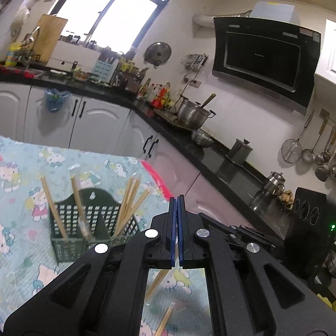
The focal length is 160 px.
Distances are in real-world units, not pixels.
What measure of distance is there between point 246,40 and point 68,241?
1.399m

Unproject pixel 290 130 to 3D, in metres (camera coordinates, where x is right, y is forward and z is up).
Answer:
(0.810, 0.809, 0.247)

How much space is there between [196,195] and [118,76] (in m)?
1.380

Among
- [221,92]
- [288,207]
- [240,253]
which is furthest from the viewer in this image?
[221,92]

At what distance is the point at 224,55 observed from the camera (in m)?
1.017

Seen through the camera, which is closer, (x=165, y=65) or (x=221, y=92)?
(x=221, y=92)

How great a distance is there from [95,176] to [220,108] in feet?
3.733

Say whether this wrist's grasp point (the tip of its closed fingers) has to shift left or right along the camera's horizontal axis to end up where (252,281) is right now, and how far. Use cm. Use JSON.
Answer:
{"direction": "right", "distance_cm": 2.8}

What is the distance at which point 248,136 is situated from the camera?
1.053 meters

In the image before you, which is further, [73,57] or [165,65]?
[165,65]

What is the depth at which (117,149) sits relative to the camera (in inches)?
52.05

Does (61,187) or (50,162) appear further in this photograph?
(50,162)

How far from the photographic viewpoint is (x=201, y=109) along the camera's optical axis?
1000 mm

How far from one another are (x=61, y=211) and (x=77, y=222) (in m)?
0.043

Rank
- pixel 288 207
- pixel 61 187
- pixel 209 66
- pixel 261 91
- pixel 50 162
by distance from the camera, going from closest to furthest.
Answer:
pixel 61 187, pixel 50 162, pixel 288 207, pixel 261 91, pixel 209 66

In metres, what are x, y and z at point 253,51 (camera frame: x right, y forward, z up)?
(0.606, 0.789, 0.838)

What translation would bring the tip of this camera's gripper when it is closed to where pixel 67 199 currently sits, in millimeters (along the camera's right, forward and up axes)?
(-186, 111, -26)

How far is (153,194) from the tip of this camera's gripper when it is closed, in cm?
48.3

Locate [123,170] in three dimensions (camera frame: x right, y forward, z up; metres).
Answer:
(-0.184, 0.646, -0.009)

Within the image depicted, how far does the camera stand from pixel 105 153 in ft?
4.256

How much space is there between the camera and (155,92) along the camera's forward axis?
146.4cm

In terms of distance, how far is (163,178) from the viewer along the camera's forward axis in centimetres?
86.5

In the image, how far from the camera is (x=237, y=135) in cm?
112.0

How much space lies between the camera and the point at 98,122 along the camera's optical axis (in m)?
1.096

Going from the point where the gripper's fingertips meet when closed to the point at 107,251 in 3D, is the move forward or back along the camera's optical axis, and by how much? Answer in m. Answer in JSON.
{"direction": "back", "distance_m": 0.069}

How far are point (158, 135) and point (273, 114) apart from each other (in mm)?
819

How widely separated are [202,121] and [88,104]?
831 millimetres
